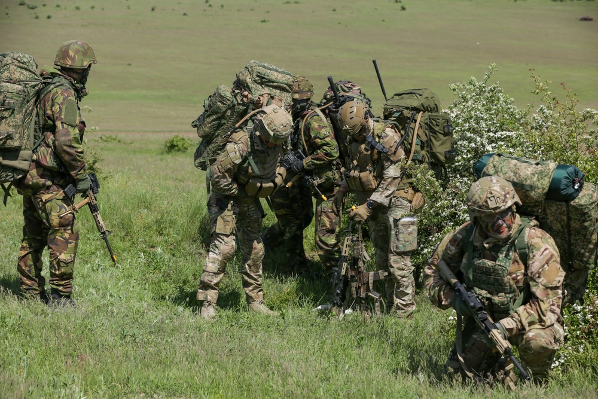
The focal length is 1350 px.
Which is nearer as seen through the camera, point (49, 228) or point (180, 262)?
point (49, 228)

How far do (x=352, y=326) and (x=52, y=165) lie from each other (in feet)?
11.2

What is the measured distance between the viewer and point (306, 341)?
41.8ft

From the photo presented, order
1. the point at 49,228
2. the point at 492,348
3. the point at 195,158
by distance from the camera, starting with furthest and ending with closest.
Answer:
the point at 195,158, the point at 49,228, the point at 492,348

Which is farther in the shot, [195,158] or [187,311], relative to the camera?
[195,158]

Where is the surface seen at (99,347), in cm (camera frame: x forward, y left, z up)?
(1164, 172, -128)

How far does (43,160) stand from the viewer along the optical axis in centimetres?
1345

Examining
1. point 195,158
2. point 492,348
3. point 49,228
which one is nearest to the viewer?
point 492,348

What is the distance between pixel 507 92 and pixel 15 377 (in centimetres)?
6891

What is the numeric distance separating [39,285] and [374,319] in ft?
12.1

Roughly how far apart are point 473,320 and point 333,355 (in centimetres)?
208

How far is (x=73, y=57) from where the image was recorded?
1374 centimetres

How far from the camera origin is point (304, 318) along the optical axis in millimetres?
14461

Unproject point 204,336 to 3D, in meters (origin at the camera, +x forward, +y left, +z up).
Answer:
(12.61, 0.89, -1.28)

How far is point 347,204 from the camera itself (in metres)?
19.7

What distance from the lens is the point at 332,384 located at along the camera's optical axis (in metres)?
10.7

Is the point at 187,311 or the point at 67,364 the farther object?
the point at 187,311

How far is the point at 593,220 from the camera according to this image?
10203mm

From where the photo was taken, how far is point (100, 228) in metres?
15.0

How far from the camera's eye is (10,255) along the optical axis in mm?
17578

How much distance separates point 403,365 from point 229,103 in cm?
548

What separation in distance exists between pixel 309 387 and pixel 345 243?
13.9 ft

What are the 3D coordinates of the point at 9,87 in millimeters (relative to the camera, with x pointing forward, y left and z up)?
(12922, 2780, 1079)
